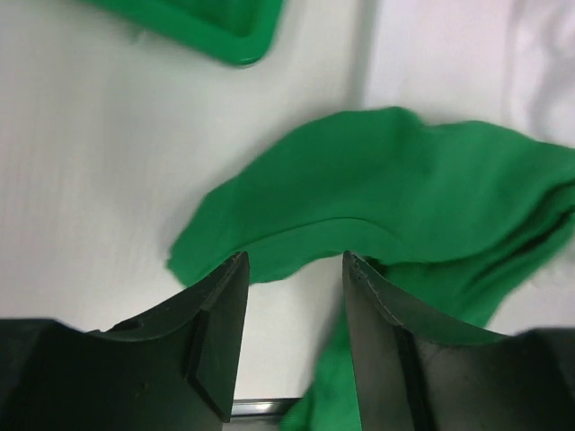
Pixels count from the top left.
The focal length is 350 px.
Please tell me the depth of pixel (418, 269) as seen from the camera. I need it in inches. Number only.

9.6

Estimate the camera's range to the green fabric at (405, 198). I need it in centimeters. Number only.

23.0

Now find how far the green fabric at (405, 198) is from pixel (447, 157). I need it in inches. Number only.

2.0

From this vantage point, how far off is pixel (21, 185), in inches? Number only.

7.5

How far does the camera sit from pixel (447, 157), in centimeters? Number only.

24.7

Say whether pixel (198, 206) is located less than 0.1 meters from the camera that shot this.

no

